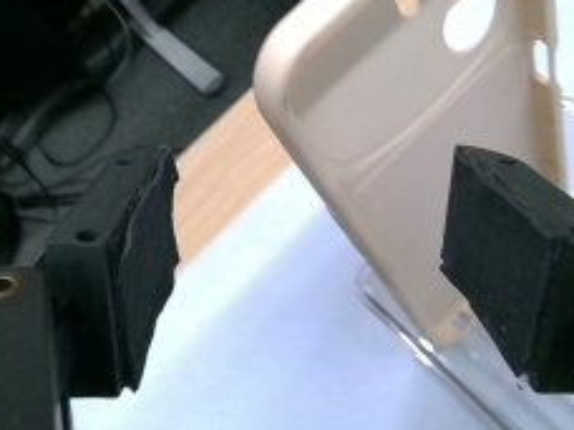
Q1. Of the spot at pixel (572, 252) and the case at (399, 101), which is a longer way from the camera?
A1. the case at (399, 101)

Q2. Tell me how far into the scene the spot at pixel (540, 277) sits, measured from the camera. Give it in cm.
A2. 7.7 centimeters

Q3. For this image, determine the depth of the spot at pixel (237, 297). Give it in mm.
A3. 293 millimeters

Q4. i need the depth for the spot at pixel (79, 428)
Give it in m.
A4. 0.293 meters

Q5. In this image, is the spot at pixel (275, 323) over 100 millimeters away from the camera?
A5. yes

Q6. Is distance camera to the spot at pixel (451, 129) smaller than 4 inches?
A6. no

